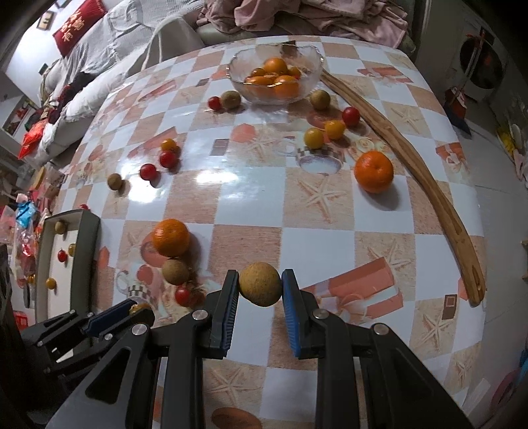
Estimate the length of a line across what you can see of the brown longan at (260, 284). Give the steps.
Actual span ≈ 2.7 cm
Edge pixels: (260, 261), (260, 307)
Span in the image = 307 − 261 = 46 px
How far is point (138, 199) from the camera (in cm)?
22.6
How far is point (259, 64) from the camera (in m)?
0.234
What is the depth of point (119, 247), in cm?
21.2
